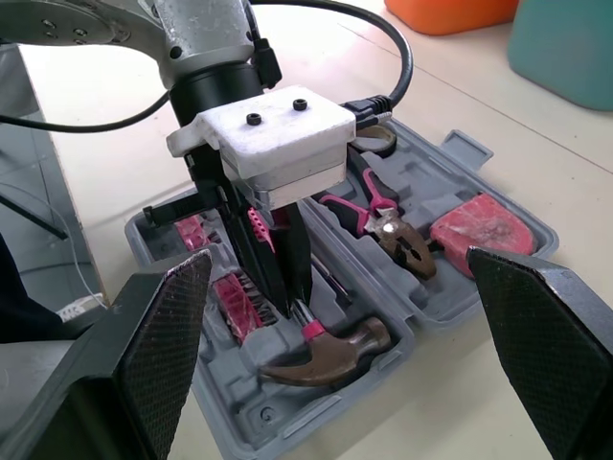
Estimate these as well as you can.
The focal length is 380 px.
more distant: the red tape measure at (x=479, y=225) or the spot at pixel (x=510, y=47) ... The spot at pixel (x=510, y=47)
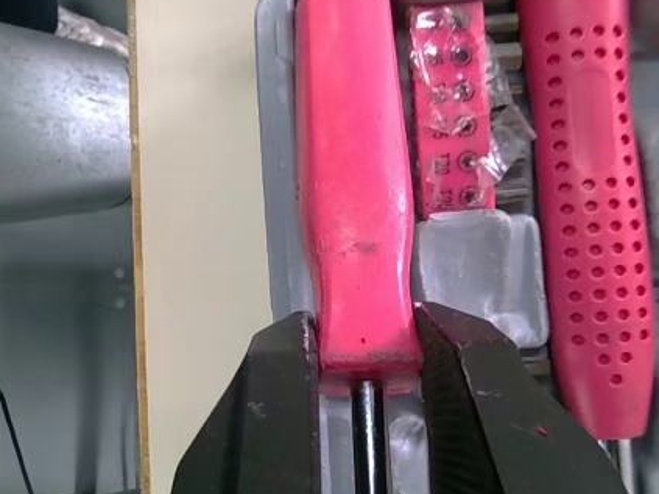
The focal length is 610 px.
more distant: the spot at pixel (x=535, y=399) or the pink-handled screwdriver at (x=352, y=214) ... The pink-handled screwdriver at (x=352, y=214)
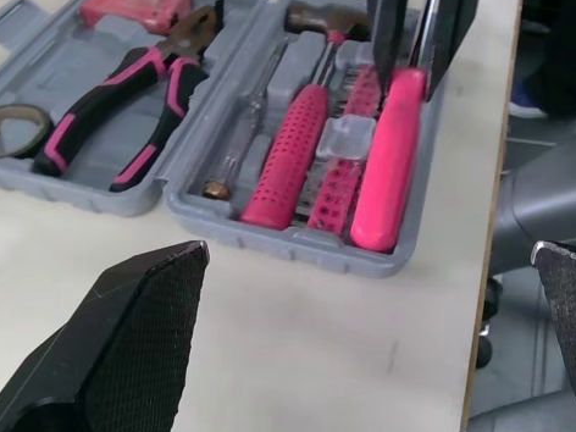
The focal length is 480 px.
more distant: the tape roll at (x=4, y=129) or the spot at pixel (x=7, y=388) ... The tape roll at (x=4, y=129)
